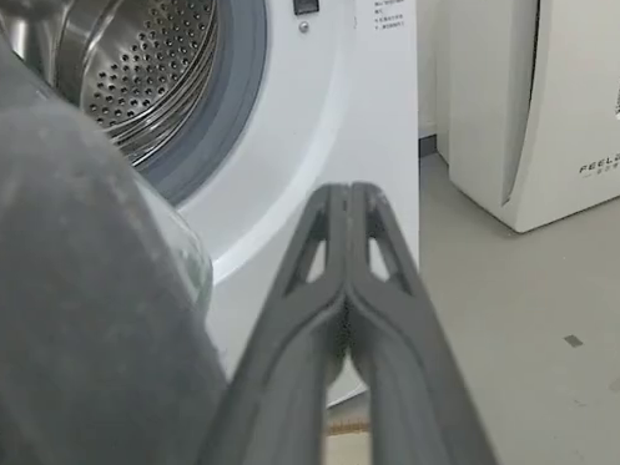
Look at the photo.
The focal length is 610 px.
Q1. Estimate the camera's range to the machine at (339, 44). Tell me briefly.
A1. Approximately 0.512 m.

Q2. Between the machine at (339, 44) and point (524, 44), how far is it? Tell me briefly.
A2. Just about 0.428 m.

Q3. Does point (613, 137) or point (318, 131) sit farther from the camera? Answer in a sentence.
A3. Point (613, 137) is the farther one.

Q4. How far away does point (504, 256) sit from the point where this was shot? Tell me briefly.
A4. 0.952 m from the camera.

